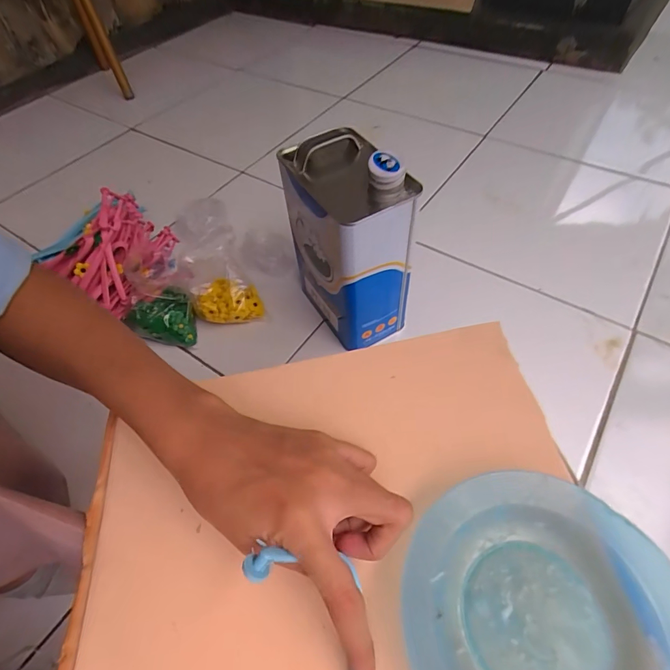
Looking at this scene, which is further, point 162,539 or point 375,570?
point 162,539

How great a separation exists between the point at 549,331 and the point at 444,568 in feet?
1.613

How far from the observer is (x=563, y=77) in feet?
3.272

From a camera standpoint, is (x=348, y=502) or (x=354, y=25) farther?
(x=354, y=25)

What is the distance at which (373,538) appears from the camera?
0.197 m

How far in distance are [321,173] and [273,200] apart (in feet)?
1.258

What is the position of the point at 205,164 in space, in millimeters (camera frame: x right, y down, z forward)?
(-294, -388, 885)

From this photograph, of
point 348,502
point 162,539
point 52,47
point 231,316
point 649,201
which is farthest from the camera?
point 649,201

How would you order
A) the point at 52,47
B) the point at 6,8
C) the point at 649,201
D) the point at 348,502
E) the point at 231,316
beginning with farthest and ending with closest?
the point at 649,201, the point at 52,47, the point at 6,8, the point at 231,316, the point at 348,502

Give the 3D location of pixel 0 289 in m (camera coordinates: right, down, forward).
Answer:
(-0.204, -0.028, 0.238)

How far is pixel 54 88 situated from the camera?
1027 mm

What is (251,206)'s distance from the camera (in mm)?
868

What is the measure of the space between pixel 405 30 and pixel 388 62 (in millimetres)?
129

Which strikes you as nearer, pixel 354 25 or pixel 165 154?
pixel 165 154

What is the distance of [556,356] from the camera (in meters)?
0.578

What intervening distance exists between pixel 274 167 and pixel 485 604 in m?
0.776

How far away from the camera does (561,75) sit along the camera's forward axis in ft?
3.262

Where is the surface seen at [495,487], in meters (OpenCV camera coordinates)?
(0.089, 0.084, 0.215)

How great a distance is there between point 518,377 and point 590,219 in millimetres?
1639

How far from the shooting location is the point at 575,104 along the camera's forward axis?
3.428 ft

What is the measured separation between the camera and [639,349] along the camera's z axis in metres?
0.550

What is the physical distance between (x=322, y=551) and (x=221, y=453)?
0.070m

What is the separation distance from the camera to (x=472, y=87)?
105.5cm
